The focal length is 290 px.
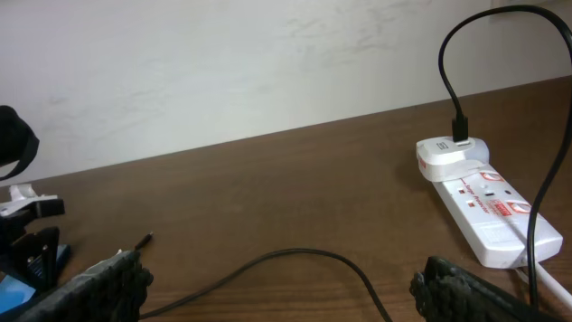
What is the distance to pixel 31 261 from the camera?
34.1 cm

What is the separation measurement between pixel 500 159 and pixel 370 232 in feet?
0.70

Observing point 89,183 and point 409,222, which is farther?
point 89,183

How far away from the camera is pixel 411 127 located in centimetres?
52.0

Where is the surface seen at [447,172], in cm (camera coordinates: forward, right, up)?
(32.8, 18.1, -1.3)

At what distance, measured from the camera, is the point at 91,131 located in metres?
0.67

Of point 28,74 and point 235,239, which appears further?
point 28,74

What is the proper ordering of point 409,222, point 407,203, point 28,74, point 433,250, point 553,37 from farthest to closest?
point 28,74 > point 553,37 > point 407,203 > point 409,222 > point 433,250

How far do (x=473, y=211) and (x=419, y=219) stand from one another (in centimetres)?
5.6

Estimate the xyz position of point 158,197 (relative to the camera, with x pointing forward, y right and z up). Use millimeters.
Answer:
(515, -225, -65)

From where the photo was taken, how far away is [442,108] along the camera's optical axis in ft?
1.81

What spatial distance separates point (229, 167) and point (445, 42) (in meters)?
0.39

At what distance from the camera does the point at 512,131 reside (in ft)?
1.44

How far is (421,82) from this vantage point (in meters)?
0.57

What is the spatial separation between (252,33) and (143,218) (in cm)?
37.8

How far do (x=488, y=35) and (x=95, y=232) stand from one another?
2.479 ft

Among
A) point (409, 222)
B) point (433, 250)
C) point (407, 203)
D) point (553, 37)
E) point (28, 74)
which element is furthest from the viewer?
point (28, 74)

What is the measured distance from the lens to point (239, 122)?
63.4 centimetres

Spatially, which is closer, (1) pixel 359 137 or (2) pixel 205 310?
(2) pixel 205 310

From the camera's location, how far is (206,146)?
2.189 ft

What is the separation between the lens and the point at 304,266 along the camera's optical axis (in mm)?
310

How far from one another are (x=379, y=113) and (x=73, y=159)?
724mm

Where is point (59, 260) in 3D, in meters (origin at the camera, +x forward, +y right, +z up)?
(0.413, -0.324, -0.142)
